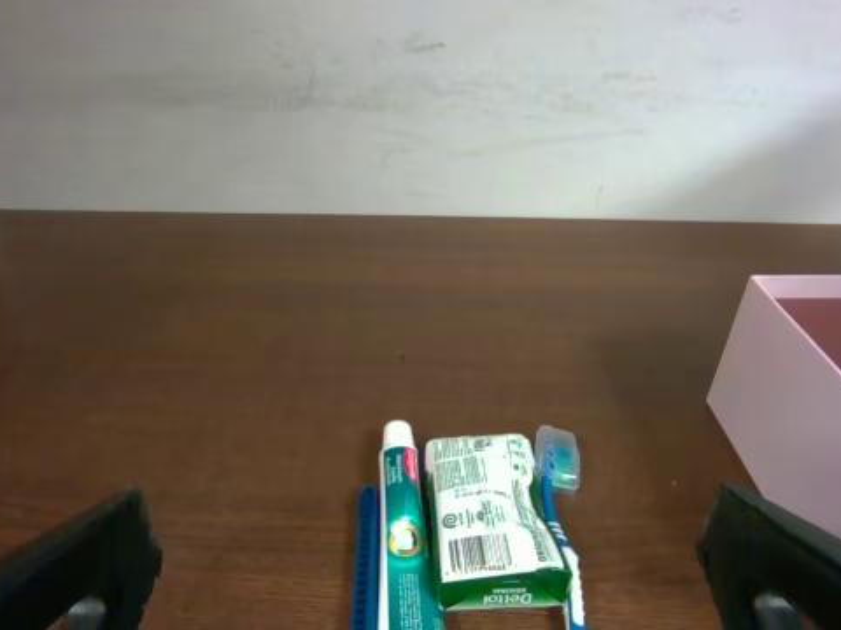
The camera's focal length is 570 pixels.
Which way in the image should the toothbrush located at x=556, y=443 be dragged so it ends up nearer the toothpaste tube located at x=407, y=604, left or right?

left

Between saying the toothbrush located at x=556, y=443 is on the photo's right and saying it is on the photo's left, which is accurate, the first or the second?

the first

With y growing downward, would a filter keeping objects whose y is greater than the y of the toothpaste tube located at x=407, y=604 keep the toothbrush located at x=556, y=443?

no

